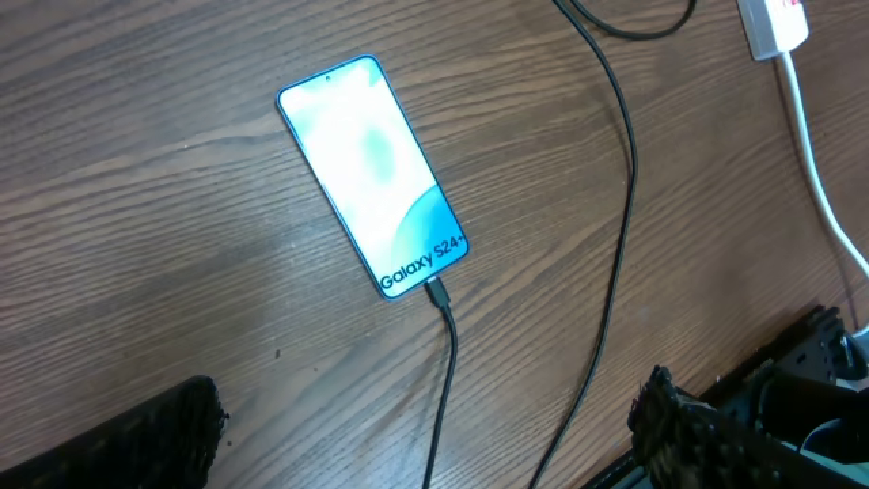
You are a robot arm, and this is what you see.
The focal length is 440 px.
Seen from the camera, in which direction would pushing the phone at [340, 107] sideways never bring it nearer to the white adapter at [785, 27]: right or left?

Left.

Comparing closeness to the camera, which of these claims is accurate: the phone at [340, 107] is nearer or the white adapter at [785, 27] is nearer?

The phone is nearer.

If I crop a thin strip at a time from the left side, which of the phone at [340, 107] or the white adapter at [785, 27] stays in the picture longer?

The white adapter.

